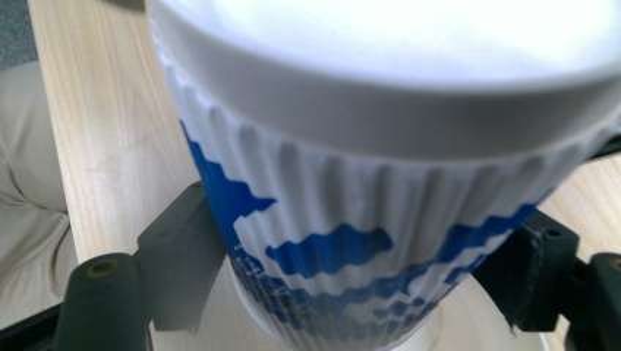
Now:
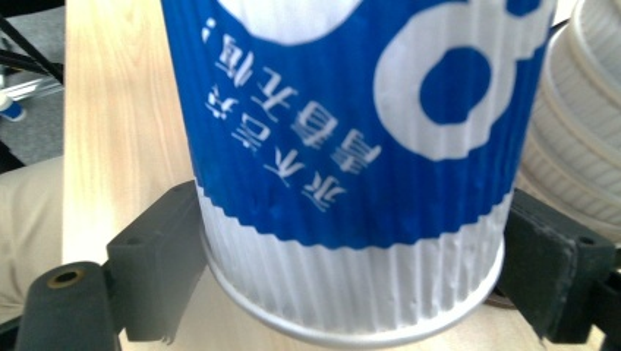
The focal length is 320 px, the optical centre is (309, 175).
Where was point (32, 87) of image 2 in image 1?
out of view
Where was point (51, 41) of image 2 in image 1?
out of view
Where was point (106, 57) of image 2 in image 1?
out of view
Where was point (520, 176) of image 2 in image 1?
hidden
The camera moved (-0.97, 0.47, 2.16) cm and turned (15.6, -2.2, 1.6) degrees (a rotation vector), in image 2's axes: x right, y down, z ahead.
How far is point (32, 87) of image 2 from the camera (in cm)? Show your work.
In image 1: out of view, so can't triangulate
Depth by eye ≈ 113.9 cm
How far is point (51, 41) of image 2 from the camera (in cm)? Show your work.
In image 1: out of view, so can't triangulate
Depth by eye ≈ 127.4 cm
